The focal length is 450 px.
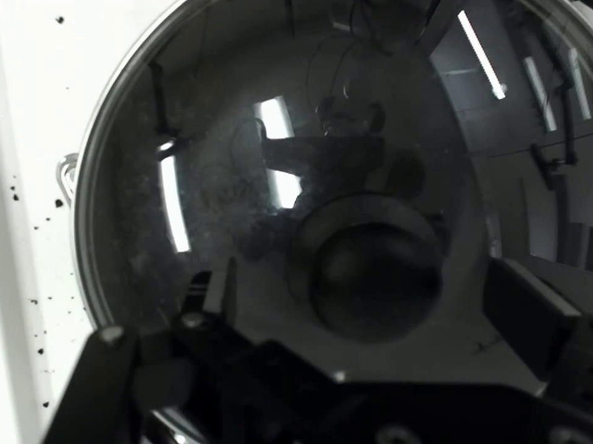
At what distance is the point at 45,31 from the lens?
279 mm

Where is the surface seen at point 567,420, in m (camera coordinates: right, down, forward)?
(0.045, 0.033, 0.078)

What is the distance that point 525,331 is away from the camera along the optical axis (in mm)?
140

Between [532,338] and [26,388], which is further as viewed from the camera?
[26,388]

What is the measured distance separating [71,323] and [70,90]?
0.566 feet

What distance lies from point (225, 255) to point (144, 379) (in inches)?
6.48

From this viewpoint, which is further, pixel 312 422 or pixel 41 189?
pixel 41 189

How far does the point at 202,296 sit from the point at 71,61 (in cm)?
23.2

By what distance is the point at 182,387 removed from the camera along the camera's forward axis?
0.111 metres

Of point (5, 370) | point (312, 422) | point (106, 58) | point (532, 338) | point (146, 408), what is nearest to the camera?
point (312, 422)

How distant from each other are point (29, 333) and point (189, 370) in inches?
11.71

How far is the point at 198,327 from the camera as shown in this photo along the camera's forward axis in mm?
111

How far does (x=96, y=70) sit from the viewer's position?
0.286 metres

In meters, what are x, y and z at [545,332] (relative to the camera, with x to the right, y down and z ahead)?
(0.070, 0.031, 0.132)

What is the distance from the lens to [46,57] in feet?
0.932

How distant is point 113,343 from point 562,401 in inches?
3.58

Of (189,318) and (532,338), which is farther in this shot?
(532,338)

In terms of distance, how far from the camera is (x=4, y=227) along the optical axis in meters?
0.316

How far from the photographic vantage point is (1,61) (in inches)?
11.23

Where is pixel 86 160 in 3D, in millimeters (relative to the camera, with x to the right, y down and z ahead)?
(-95, -28, 201)

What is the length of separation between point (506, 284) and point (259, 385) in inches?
3.92

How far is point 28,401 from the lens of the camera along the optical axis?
0.348 meters

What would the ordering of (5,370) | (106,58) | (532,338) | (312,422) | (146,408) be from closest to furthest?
(312,422), (146,408), (532,338), (106,58), (5,370)
